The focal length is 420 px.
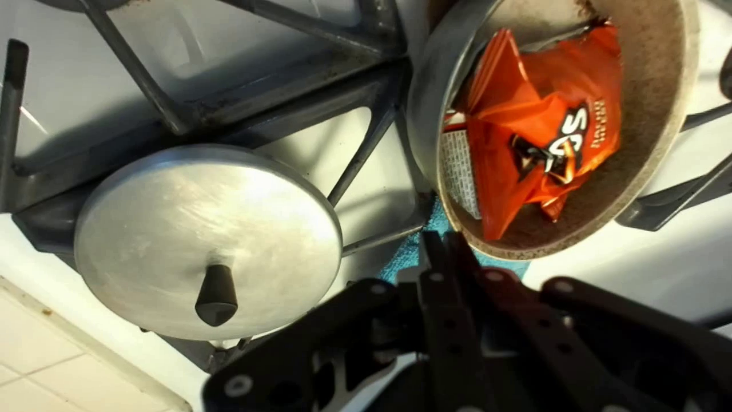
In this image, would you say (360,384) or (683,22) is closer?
(360,384)

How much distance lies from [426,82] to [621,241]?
31.5 centimetres

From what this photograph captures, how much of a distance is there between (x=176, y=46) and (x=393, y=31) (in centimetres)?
12.4

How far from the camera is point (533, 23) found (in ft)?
0.799

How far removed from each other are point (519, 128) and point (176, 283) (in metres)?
0.215

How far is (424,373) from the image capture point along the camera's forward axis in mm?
88

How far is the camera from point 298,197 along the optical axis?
239 mm

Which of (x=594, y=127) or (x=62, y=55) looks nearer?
(x=594, y=127)

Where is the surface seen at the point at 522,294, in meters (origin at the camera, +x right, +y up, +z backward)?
(0.043, -0.024, -0.117)

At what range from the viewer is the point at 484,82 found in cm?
18.1

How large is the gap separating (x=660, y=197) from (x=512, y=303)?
35.1cm

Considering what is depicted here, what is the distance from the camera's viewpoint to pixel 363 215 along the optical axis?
35.0cm

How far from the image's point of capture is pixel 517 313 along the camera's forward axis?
0.333 ft

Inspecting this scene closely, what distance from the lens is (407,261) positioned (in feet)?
0.987

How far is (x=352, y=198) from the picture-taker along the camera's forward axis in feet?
1.109

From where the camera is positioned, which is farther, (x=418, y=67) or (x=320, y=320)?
(x=418, y=67)

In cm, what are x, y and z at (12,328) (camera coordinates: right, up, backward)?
(-26.3, -8.8, -30.9)

